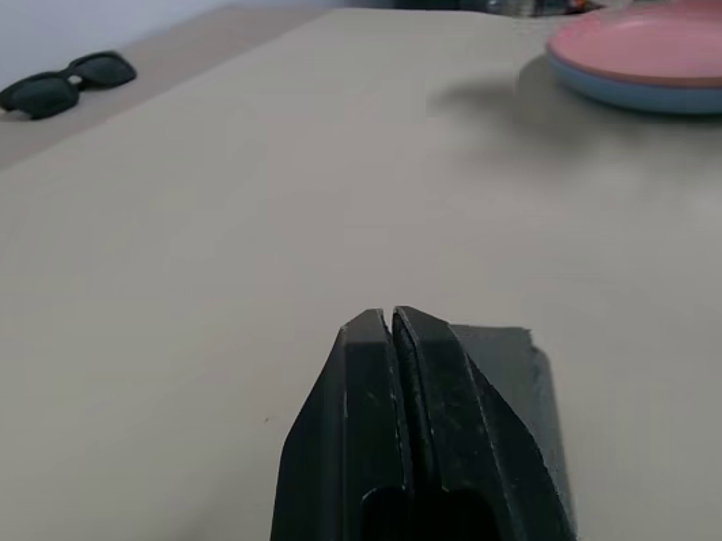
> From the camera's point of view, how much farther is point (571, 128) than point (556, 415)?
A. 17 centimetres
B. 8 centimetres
A
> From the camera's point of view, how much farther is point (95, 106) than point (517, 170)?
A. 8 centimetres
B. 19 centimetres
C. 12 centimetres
B
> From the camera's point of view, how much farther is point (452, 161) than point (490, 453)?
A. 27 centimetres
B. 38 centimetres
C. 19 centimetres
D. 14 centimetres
A
